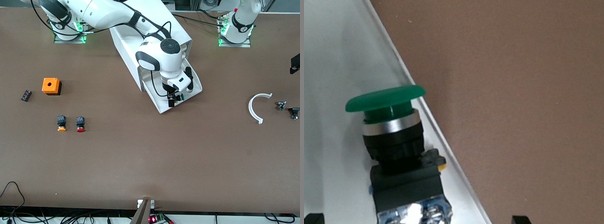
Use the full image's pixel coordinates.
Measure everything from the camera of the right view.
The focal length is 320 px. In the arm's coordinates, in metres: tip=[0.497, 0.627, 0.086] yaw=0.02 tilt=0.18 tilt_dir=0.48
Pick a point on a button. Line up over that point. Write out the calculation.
Button: at (396, 156)
Going straight down, the gripper lands at: (421, 223)
Offset right in the picture ≈ -0.012 m
Offset up in the picture ≈ 0.037 m
Picture right, in the arm's axes = (cos(yaw), sin(yaw)) = (cos(0.02), sin(0.02)) = (1.000, 0.020)
Picture up, in the arm's axes = (-sin(yaw), cos(yaw)) = (-0.020, 1.000)
Move = offset right × picture right + offset up × picture up = -0.012 × (1.000, 0.020) + 0.037 × (-0.020, 1.000) = (-0.013, 0.037) m
Target = tip + move = (0.497, 0.627) + (-0.013, 0.037) = (0.484, 0.664) m
Distance to move = √((-0.013)² + 0.037²) = 0.039 m
Already lined up (within 0.02 m)? 0.039 ≥ 0.02, so no
